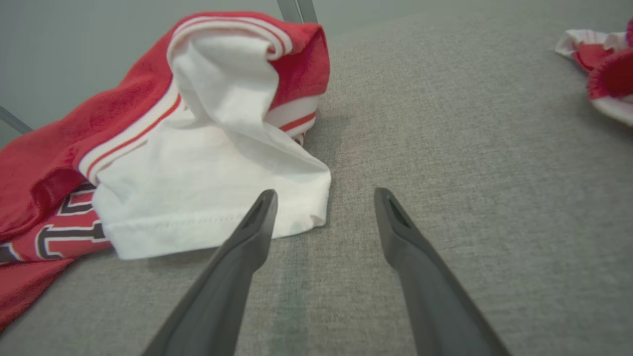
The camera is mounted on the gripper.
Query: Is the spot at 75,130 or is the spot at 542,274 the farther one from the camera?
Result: the spot at 75,130
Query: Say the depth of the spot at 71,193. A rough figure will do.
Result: 6 in
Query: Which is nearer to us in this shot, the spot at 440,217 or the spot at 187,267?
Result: the spot at 440,217
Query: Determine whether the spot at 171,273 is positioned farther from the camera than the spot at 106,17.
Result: no
